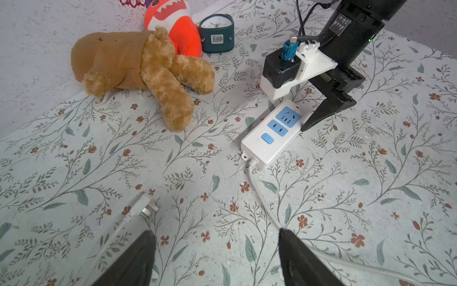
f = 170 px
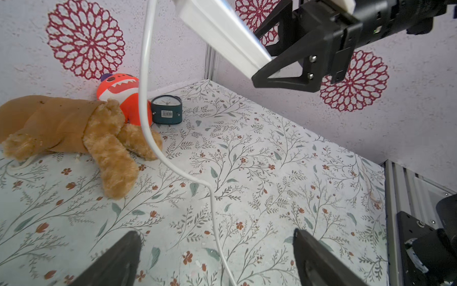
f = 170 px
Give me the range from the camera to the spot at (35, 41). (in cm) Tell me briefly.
33.1 cm or so.
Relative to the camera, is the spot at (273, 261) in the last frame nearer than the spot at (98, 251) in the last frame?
no
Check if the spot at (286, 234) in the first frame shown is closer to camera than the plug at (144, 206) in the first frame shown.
yes
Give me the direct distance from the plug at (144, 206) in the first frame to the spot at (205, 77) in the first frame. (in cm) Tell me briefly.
Best guess: 24.8 cm.
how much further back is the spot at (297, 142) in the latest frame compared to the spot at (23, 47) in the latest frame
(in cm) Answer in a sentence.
The spot at (297, 142) in the latest frame sits 22.8 cm further back.
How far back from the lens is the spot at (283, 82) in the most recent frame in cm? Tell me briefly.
20.0 cm from the camera.
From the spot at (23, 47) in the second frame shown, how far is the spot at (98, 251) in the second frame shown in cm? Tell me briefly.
Roughly 39.8 cm in a straight line.
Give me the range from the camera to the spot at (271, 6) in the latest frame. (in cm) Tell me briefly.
60.5 cm or so.
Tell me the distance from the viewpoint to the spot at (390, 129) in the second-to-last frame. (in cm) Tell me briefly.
Depth: 32.7 cm.
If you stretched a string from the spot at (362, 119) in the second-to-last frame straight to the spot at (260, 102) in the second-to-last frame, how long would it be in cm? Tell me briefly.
Close to 19.5 cm.
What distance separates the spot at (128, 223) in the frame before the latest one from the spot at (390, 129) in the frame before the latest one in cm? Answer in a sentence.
That's roughly 47.8 cm.
